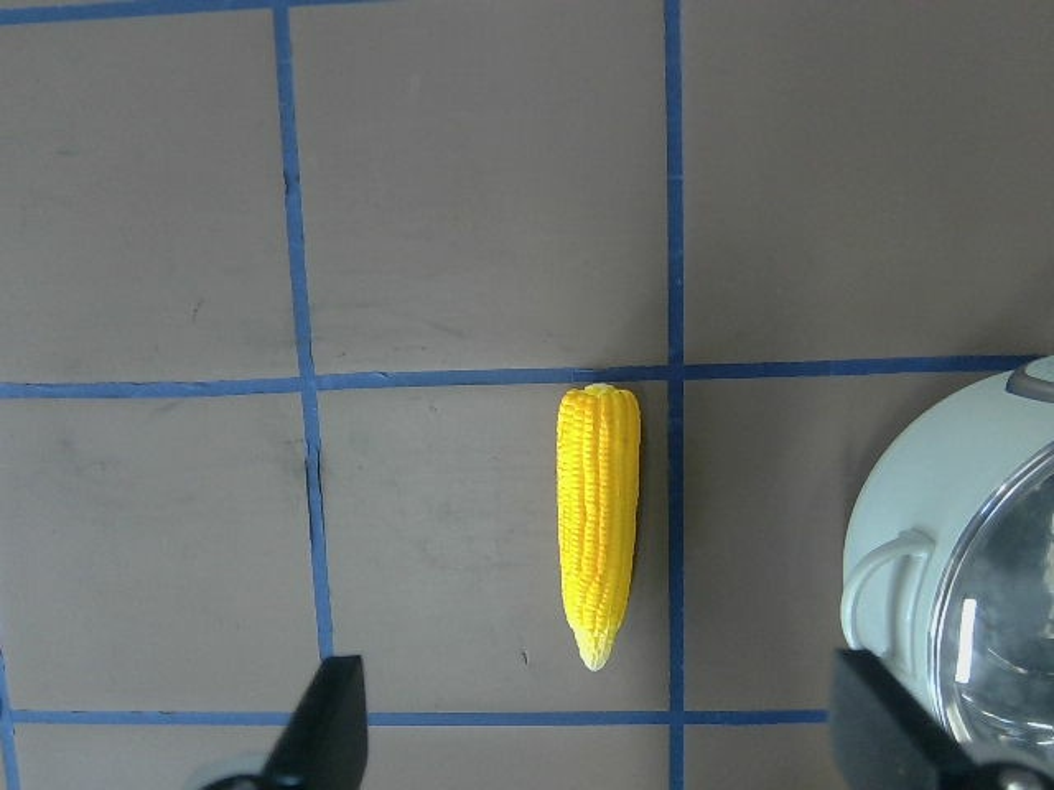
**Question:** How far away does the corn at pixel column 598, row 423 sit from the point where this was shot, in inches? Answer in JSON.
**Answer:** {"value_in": 17.7}

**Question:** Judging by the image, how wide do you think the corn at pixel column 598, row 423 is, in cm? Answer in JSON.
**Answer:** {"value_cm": 4.6}

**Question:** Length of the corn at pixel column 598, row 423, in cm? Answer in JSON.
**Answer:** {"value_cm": 17.9}

